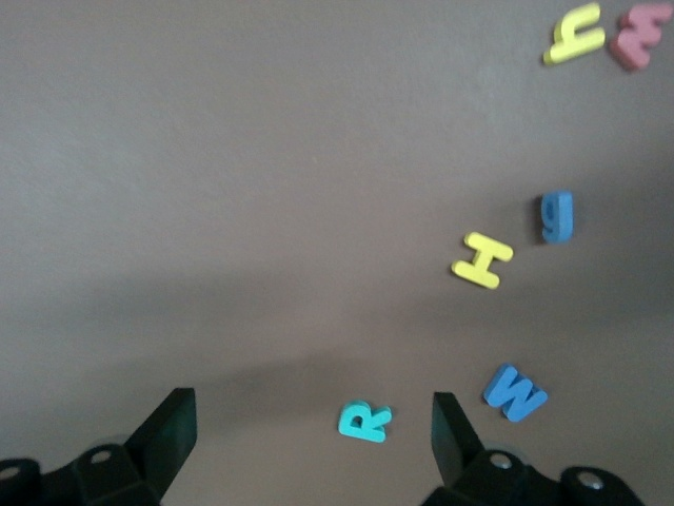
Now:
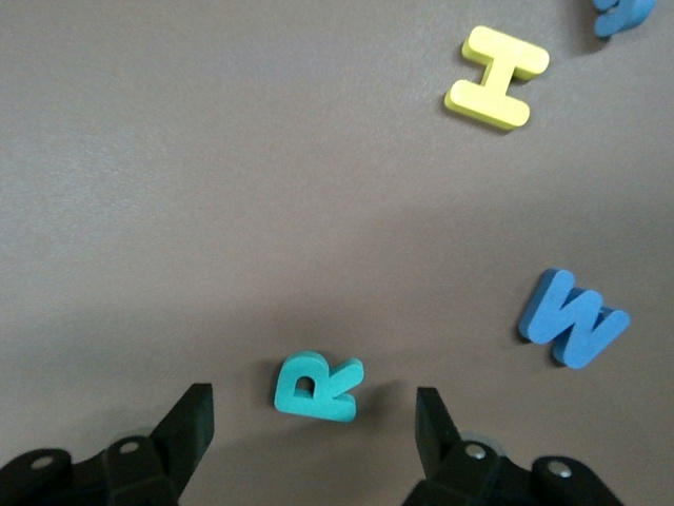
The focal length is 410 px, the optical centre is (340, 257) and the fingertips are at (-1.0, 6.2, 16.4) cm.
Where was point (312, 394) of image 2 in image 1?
[360, 426]
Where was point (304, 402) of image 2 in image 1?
[356, 429]
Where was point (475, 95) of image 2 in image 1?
[468, 270]
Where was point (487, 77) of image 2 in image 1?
[476, 260]
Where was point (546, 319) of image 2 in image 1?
[499, 393]
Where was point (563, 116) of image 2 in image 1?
[519, 282]
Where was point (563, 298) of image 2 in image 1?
[510, 382]
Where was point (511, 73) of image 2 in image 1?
[490, 259]
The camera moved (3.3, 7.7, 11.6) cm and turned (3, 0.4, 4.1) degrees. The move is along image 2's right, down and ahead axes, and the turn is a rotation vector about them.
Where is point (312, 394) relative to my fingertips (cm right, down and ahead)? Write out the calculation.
In image 1: (360, 426)
Lens distortion: small
Without the rotation = (360, 426) rotated by (-3, -0.4, -4.1) degrees = (371, 450)
Disparity in x = 371 - 312 = 59 px
Pixels from centre = 371 - 340 = 31 px
Depth = (focal length * move right - pixels from centre * move ahead) / disparity = (410 * 3.3 - 31 * 11.6) / 59 = (1353 - 359.6) / 59 = 993.4 / 59 = 16.8 cm
Right of the camera = (x - centre x) * depth / focal length = (312 - 340) * 16.8 / 410 = -1.1 cm
Down from the camera = (y - centre y) * depth / focal length = (394 - 257) * 16.8 / 410 = 5.6 cm
Offset = (right, down, depth) - fingertips = (-1.1, 5.6, 16.8) - (-1.0, 6.2, 16.4) = (-0.1, -0.6, 0.4) cm
Would closing now pinch that exact spot? yes
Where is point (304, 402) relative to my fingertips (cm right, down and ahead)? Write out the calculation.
In image 1: (356, 429)
Lens distortion: small
Without the rotation = (356, 429) rotated by (-3, -0.4, -4.1) degrees = (367, 453)
Disparity in x = 367 - 304 = 63 px
Pixels from centre = 367 - 340 = 27 px
Depth = (focal length * move right - pixels from centre * move ahead) / disparity = (410 * 3.3 - 27 * 11.6) / 63 = (1353 - 313.2) / 63 = 1039.8 / 63 = 16.5 cm
Right of the camera = (x - centre x) * depth / focal length = (304 - 340) * 16.5 / 410 = -1.4 cm
Down from the camera = (y - centre y) * depth / focal length = (402 - 257) * 16.5 / 410 = 5.8 cm
Offset = (right, down, depth) - fingertips = (-1.4, 5.8, 16.5) - (-1.0, 6.2, 16.4) = (-0.4, -0.4, 0.1) cm
Would closing now pinch that exact spot? yes
